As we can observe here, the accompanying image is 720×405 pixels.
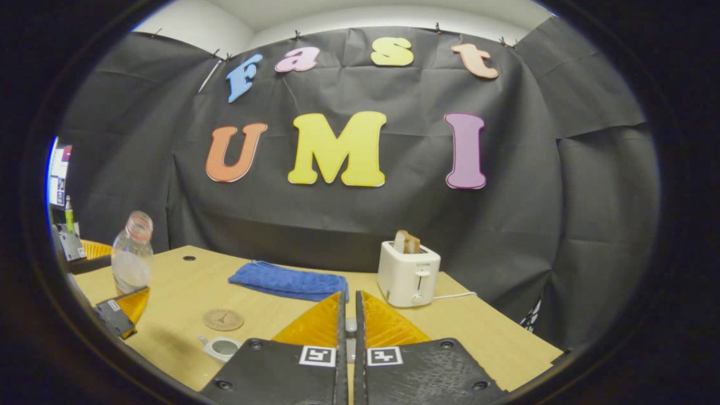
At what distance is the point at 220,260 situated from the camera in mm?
666

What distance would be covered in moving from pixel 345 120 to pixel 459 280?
808 millimetres

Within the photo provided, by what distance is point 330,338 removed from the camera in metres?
0.08

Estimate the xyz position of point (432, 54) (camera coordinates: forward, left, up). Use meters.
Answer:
(0.677, -0.352, 0.793)

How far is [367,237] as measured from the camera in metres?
0.70

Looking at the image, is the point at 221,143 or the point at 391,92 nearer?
the point at 391,92

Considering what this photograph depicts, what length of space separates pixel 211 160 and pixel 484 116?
118.8 cm

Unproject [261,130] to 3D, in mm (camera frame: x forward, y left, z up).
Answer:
(771, 427, 358)

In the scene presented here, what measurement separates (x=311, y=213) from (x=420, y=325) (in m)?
0.54

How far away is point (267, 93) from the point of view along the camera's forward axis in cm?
78.5

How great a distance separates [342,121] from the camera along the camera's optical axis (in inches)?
28.44

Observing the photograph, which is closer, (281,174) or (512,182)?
(512,182)

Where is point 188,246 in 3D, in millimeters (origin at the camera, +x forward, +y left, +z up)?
(736, 854, -254)

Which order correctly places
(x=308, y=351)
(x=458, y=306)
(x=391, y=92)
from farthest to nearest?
(x=391, y=92)
(x=458, y=306)
(x=308, y=351)

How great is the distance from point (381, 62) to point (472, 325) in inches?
44.31

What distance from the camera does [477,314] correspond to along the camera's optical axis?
0.39 meters

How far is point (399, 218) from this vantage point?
2.228 ft

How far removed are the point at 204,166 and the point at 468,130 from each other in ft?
3.77

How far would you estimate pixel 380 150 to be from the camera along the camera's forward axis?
0.69m

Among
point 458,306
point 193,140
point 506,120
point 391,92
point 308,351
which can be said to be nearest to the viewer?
point 308,351

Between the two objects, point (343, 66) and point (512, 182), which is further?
point (343, 66)

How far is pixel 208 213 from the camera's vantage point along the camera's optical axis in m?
0.75

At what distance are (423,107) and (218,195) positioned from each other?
37.28 inches
